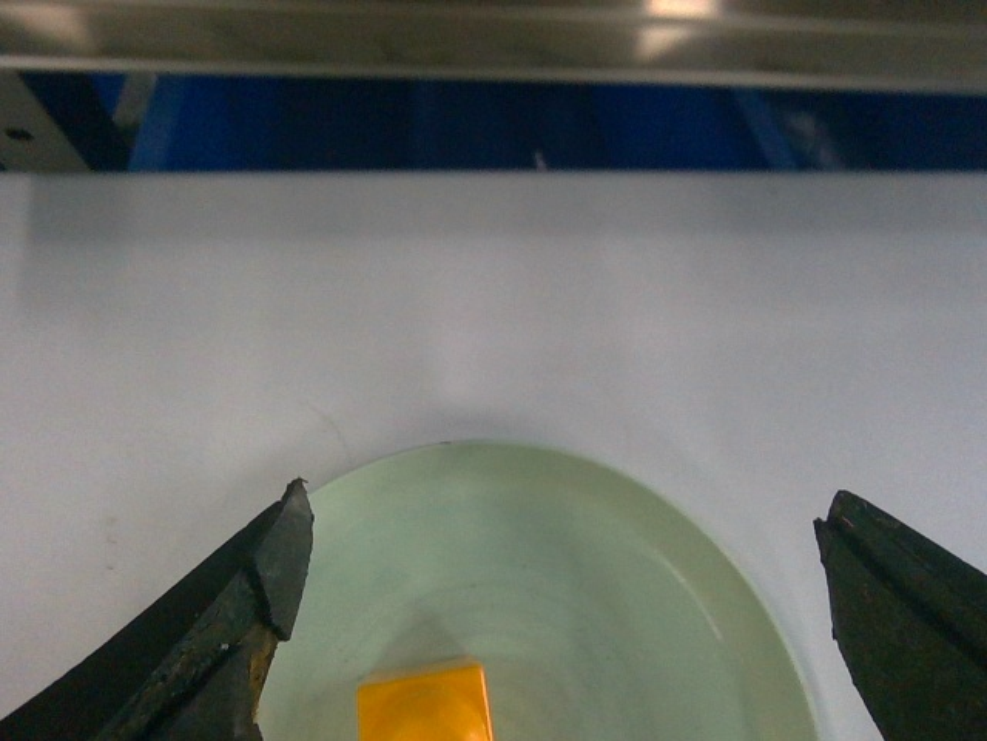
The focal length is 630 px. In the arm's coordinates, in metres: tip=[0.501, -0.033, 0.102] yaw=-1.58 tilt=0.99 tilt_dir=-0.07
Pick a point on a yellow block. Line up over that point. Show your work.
Yellow block: pixel (424, 704)
Spot straight below the gripper: (509, 602)
Gap right in the picture ≈ -0.023 m
Gap up in the picture ≈ -0.027 m
Picture right, in the arm's axes = (cos(yaw), sin(yaw)) = (cos(-1.58), sin(-1.58)) = (-0.009, -1.000)
Picture up, in the arm's axes = (-sin(yaw), cos(yaw)) = (1.000, -0.009)
Move = gap right · picture right + gap up · picture up = -0.023 · (-0.009, -1.000) + (-0.027) · (1.000, -0.009) = (-0.027, 0.023) m
Goal = tip + move = (0.501, -0.033) + (-0.027, 0.023) = (0.474, -0.010) m
Length of the move = √((-0.027)² + 0.023²) = 0.035 m
Already lined up (within 0.02 m)? 0.035 ≥ 0.02, so no
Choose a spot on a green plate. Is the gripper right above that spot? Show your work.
Green plate: pixel (648, 571)
Spot straight below the gripper: (509, 602)
Gap right in the picture ≈ 0.044 m
Gap up in the picture ≈ 0.008 m
Picture right, in the arm's axes = (cos(yaw), sin(yaw)) = (cos(-1.58), sin(-1.58)) = (-0.009, -1.000)
Picture up, in the arm's axes = (-sin(yaw), cos(yaw)) = (1.000, -0.009)
Move = gap right · picture right + gap up · picture up = 0.044 · (-0.009, -1.000) + 0.008 · (1.000, -0.009) = (0.008, -0.044) m
Goal = tip + move = (0.501, -0.033) + (0.008, -0.044) = (0.509, -0.077) m
Length of the move = √(0.008² + (-0.044)²) = 0.045 m
Lined up (within 0.02 m)? 0.045 ≥ 0.02, so no
